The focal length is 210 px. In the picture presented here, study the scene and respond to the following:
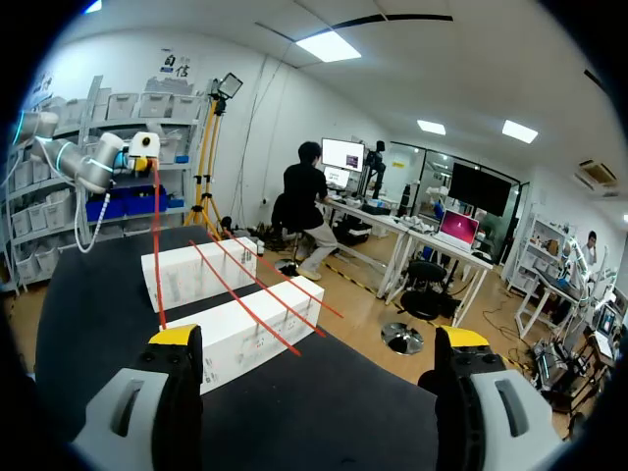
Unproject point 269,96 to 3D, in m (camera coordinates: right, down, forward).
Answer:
(-0.712, -2.041, 2.375)

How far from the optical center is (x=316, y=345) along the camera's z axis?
370 millimetres

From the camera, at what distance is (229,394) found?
226 mm

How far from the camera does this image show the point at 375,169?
3114 millimetres

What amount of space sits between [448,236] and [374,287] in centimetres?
95.4

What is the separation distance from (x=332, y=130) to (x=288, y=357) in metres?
4.05

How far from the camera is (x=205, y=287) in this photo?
408 millimetres

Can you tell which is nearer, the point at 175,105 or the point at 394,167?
the point at 175,105

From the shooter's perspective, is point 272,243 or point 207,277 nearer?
point 207,277

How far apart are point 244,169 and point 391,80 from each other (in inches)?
99.85

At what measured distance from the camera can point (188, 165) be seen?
154.3cm

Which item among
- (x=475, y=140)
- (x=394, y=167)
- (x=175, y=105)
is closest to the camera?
(x=175, y=105)

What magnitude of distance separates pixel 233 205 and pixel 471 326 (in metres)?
3.30

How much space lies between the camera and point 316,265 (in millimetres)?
2074

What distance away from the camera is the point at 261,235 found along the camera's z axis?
2768mm

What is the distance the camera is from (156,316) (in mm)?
314

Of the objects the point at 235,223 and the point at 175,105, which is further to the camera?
the point at 235,223

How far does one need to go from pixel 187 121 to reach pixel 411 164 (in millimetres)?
5610

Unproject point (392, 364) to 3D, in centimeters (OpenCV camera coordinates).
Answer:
(49.7, 85.2, 116.8)

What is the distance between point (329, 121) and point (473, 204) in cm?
298.4

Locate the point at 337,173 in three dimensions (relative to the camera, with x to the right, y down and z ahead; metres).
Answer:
(0.227, -0.857, 2.561)

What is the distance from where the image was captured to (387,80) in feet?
7.58

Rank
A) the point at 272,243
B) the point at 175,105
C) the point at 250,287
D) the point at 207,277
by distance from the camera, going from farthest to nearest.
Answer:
the point at 272,243
the point at 175,105
the point at 250,287
the point at 207,277
